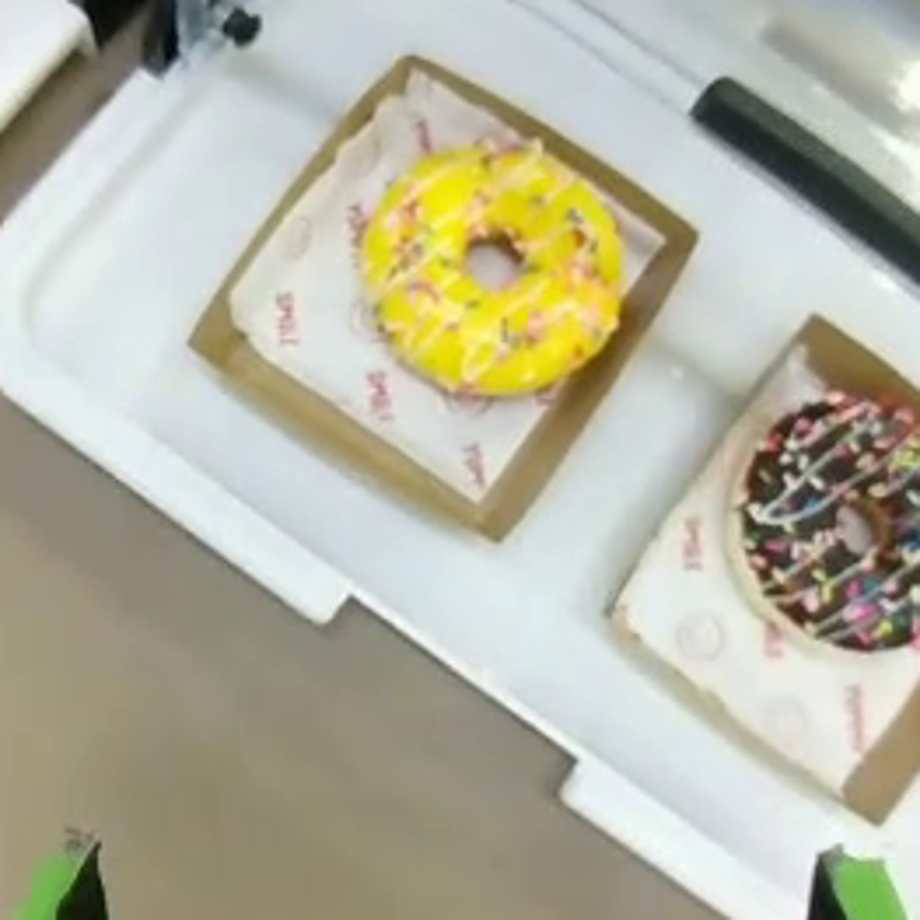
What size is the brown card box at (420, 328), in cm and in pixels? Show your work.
Real size: about 14.6 cm
Opposite edges: (337, 455), (554, 129)
Size in pixels = sqrt((554 - 337)^2 + (455 - 129)^2) = 392 px
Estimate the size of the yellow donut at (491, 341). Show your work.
Real size: about 9.1 cm
Opposite edges: (362, 271), (617, 271)
Size in pixels = 617 - 362 = 255 px
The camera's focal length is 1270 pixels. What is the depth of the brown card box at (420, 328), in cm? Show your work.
Depth = focal length * real size / size in pixels = 1270 * 14.6 / 392 = 47.3 cm
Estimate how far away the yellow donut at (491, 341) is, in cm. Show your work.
Depth = focal length * real size / size in pixels = 1270 * 9.1 / 255 = 45.3 cm
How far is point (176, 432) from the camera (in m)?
0.45
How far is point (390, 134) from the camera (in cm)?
45.7
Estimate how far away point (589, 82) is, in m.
0.49
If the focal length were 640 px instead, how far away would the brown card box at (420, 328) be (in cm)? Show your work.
Depth = focal length * real size / size in pixels = 640 * 14.6 / 392 = 23.8 cm
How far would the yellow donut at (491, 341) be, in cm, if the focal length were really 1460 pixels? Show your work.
Depth = focal length * real size / size in pixels = 1460 * 9.1 / 255 = 52.1 cm
